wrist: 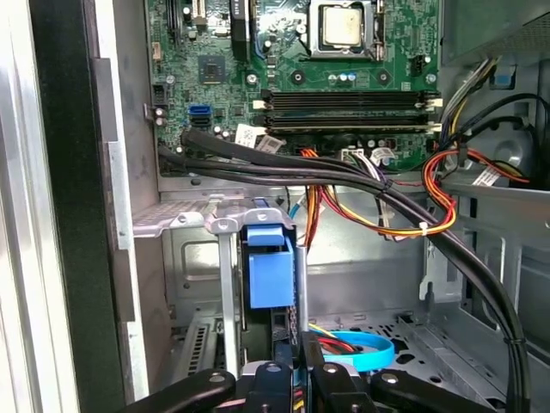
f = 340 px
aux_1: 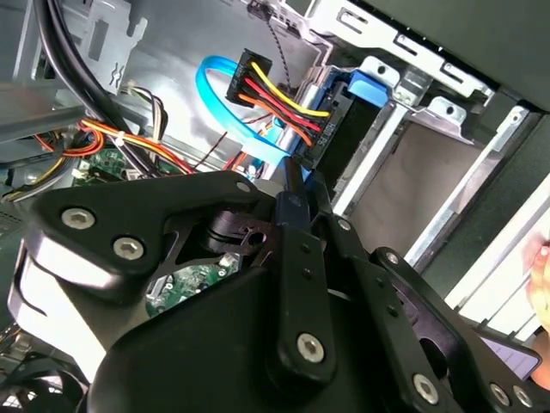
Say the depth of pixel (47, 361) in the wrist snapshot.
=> 13.8 centimetres.
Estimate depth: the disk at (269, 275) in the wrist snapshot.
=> 15.9 centimetres.
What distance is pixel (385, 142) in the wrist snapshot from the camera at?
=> 29.3 centimetres.
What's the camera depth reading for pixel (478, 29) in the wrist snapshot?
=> 25.8 centimetres.
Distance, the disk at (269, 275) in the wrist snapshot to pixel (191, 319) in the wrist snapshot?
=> 18.7 centimetres.
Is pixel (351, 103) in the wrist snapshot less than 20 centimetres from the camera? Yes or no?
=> No.
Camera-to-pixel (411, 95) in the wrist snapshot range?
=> 29.0 centimetres.
